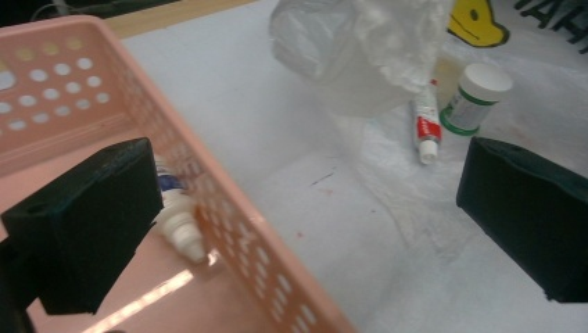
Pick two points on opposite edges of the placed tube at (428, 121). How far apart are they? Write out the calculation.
Actual span ≈ 2.1 cm
Endpoints: (415, 123), (439, 121)
Span in the image = √((439 - 415)² + (123 - 121)²) = 24 px
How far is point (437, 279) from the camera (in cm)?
19.8
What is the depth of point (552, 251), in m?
0.061
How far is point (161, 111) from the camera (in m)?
0.166
